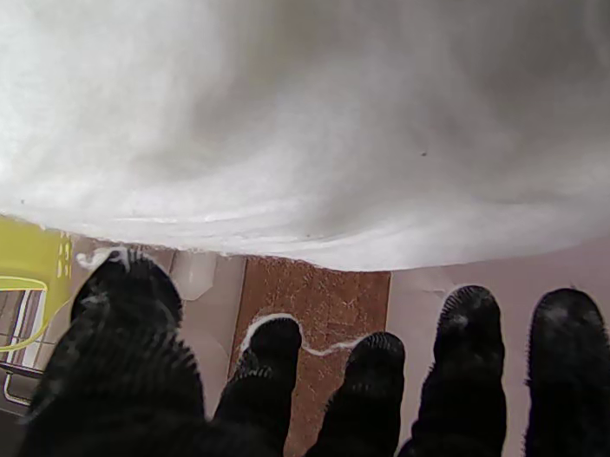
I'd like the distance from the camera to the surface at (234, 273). Approximately 21.4 in.
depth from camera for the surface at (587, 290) Roughly 16.5 in.
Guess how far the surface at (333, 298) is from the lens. 19.5 in from the camera.
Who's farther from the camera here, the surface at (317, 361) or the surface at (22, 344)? The farther one is the surface at (22, 344).
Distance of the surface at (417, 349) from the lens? About 18.1 in.
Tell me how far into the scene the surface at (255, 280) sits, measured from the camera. The camera is 20.9 in from the surface at (255, 280).
